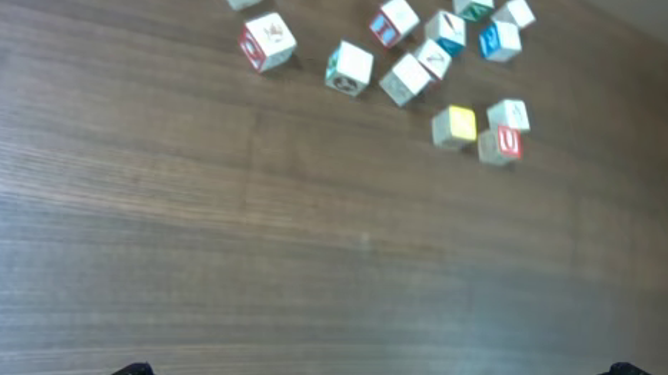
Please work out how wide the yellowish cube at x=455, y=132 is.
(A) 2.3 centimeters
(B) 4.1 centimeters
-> B
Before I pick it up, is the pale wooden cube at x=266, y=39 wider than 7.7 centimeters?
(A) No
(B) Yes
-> A
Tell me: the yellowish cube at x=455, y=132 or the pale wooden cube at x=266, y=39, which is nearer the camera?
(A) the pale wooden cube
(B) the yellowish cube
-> A
